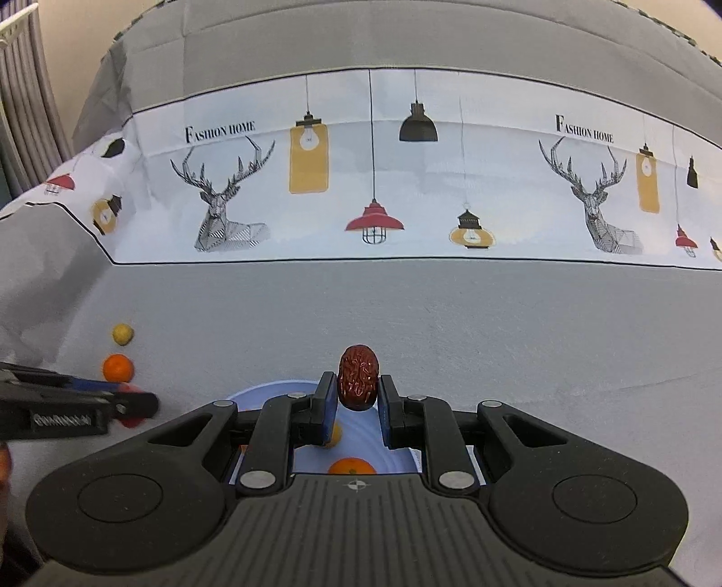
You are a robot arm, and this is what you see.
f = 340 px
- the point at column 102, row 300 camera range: 399 mm
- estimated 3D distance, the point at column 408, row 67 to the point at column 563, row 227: 341 mm
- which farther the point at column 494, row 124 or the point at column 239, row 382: the point at column 494, row 124
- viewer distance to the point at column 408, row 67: 414 mm
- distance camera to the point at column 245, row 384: 309 mm
